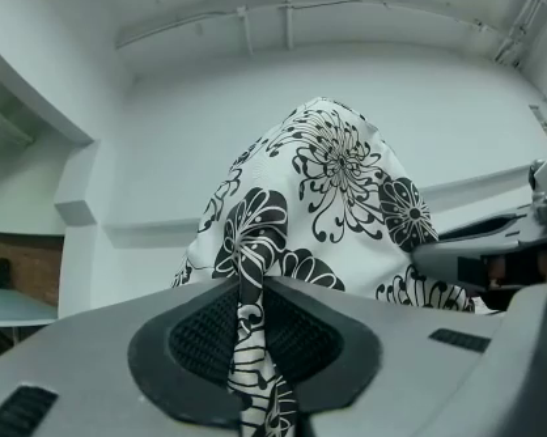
(1) what depth is the fabric located at (250,344) at
Reply in plain English.
Solution: The distance between the camera and the fabric located at (250,344) comes out to 96mm.
(2) Which is further into the scene, the spot at pixel (216,251) or the spot at pixel (344,202)? Reply in plain English.
Solution: In terms of distance to the camera, between the spot at pixel (216,251) and the spot at pixel (344,202) the larger belongs to the spot at pixel (344,202).
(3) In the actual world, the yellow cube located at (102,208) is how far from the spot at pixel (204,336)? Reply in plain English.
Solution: I can't find the yellow cube in this picture.
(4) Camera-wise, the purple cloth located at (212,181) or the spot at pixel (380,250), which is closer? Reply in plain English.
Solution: The camera can't see the purple cloth from here.
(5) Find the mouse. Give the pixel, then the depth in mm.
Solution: I'd need a view that shows the mouse, and this one doesn't.
